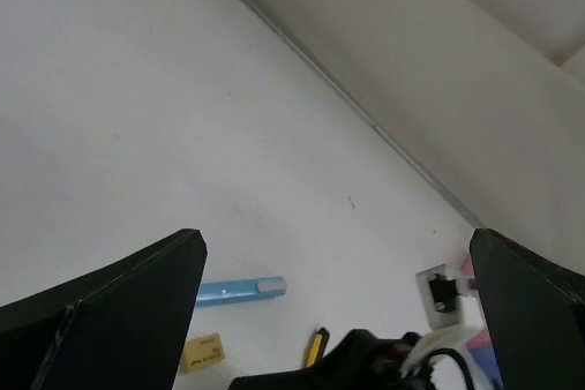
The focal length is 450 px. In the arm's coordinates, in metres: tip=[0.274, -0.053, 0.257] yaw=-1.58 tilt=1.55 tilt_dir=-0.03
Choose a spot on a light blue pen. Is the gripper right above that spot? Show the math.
Light blue pen: pixel (224, 292)
Going straight down, the gripper lands at: (76, 381)
Offset right in the picture ≈ 0.088 m
Offset up in the picture ≈ 0.088 m
Picture right, in the arm's axes = (cos(yaw), sin(yaw)) = (cos(-1.58), sin(-1.58)) = (-0.009, -1.000)
Picture up, in the arm's axes = (-sin(yaw), cos(yaw)) = (1.000, -0.009)
Move = offset right × picture right + offset up × picture up = 0.088 × (-0.009, -1.000) + 0.088 × (1.000, -0.009) = (0.087, -0.089) m
Target = tip + move = (0.274, -0.053) + (0.087, -0.089) = (0.361, -0.142) m
Length of the move = √(0.087² + (-0.089)²) = 0.124 m
Lined up (within 0.02 m)? 0.124 ≥ 0.02, so no
